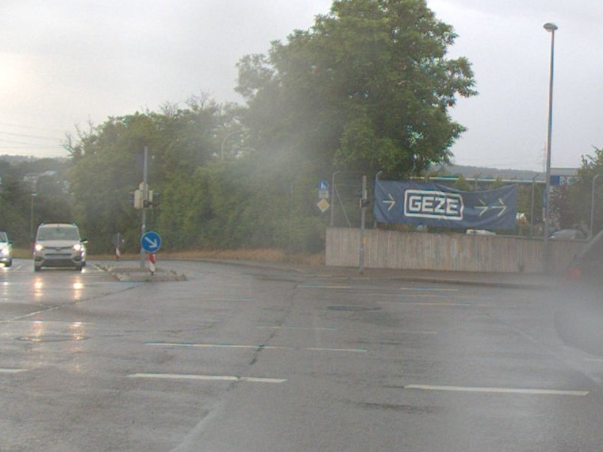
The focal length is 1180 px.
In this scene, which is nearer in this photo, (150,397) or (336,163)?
(150,397)

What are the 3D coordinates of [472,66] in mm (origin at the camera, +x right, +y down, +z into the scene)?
(7324, -6531, 50314)

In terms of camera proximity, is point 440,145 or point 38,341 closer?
point 38,341

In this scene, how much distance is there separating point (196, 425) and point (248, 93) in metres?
59.7

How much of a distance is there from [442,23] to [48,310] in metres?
29.9

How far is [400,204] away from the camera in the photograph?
146 feet

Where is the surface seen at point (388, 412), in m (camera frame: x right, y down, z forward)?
(0.72, 1.48, 9.82)

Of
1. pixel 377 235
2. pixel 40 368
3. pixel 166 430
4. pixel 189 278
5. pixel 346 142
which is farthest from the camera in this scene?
pixel 346 142

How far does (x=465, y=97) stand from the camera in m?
50.2

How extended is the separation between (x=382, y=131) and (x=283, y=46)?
12926 millimetres

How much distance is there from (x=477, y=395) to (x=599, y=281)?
201 centimetres

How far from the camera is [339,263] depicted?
46733 millimetres

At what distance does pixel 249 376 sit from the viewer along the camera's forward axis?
1242 cm

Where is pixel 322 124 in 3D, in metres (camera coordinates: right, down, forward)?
(0.95, -4.43, 54.83)

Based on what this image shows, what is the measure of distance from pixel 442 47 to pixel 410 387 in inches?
1668

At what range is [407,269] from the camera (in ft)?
141

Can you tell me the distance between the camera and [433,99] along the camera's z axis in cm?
4829

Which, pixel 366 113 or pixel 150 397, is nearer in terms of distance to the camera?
pixel 150 397

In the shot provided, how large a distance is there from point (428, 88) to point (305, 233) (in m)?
8.66

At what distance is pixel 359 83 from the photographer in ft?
173

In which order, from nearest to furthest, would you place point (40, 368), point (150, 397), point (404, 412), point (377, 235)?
point (404, 412) < point (150, 397) < point (40, 368) < point (377, 235)

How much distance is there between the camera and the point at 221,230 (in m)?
75.3

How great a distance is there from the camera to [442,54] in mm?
51956
